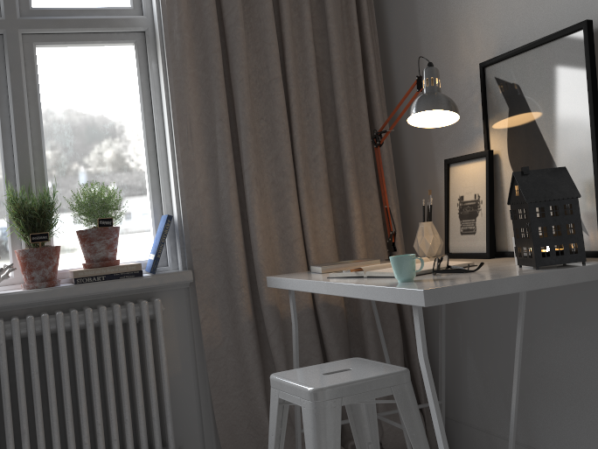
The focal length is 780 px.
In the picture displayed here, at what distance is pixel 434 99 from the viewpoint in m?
2.38

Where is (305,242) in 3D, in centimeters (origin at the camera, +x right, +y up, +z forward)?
(2, -6, 290)

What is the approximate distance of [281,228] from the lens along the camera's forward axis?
2.90 m

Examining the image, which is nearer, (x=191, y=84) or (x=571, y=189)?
(x=571, y=189)

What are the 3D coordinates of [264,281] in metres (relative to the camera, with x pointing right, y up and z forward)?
(-0.12, -0.20, 2.80)

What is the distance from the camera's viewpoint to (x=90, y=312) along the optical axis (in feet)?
8.66

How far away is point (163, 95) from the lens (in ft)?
9.58

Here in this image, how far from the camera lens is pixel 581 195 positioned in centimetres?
206

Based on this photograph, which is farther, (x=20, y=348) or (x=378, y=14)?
(x=378, y=14)

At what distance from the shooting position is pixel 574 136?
207cm

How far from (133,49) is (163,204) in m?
0.62

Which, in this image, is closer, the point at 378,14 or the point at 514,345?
the point at 514,345

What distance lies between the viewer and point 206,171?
9.32 feet

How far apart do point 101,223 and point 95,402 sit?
0.61 m

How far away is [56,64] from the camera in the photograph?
2869 mm

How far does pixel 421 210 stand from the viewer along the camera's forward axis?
300 cm

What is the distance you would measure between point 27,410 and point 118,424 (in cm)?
32

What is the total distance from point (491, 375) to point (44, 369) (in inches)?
60.7

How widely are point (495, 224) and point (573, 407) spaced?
58 cm

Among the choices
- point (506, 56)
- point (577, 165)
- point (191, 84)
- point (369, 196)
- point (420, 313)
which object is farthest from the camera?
point (369, 196)

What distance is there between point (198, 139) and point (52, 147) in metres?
0.55

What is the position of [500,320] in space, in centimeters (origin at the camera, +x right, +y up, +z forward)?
(67, -32, 260)

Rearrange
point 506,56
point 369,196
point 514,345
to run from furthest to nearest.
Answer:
point 369,196 > point 514,345 > point 506,56
